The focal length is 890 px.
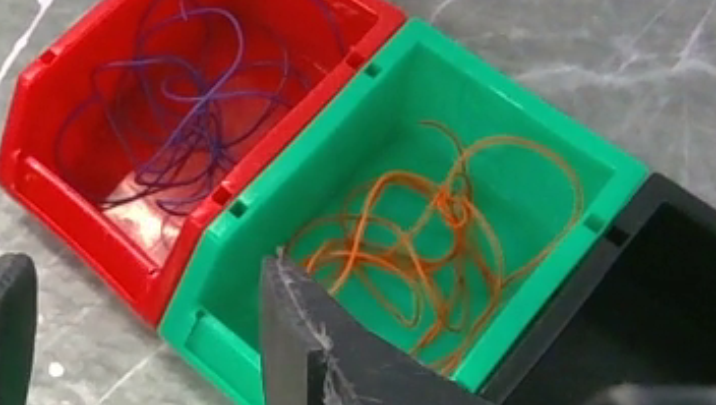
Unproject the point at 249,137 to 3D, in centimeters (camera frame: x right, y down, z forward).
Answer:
(-5.9, -3.5, 47.0)

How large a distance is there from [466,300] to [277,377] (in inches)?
12.84

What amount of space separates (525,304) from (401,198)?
0.368 feet

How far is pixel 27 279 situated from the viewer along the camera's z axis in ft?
0.439

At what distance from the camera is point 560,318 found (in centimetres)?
36.0

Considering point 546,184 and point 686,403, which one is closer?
point 686,403

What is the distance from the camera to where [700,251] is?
391mm

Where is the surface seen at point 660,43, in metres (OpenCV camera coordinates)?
(0.157, -0.085, 0.507)

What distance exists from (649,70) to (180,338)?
0.287 metres

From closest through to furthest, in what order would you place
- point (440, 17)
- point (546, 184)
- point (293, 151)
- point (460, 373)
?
point (460, 373) → point (293, 151) → point (546, 184) → point (440, 17)

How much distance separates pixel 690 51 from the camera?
506mm

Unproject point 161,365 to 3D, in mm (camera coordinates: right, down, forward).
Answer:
(-95, 79, 422)

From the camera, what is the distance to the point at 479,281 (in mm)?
444

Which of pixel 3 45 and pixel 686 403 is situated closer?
pixel 686 403

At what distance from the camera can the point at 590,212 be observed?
1.243 ft

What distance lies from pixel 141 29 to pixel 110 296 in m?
0.136

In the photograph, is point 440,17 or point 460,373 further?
point 440,17

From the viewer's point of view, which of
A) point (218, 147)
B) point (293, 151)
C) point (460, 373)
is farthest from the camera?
point (218, 147)

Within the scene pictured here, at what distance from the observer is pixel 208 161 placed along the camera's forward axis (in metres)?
0.463

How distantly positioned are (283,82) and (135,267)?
0.139 meters

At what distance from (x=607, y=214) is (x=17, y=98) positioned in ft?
0.863

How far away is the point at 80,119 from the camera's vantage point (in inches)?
17.25

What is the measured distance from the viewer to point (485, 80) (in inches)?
15.78
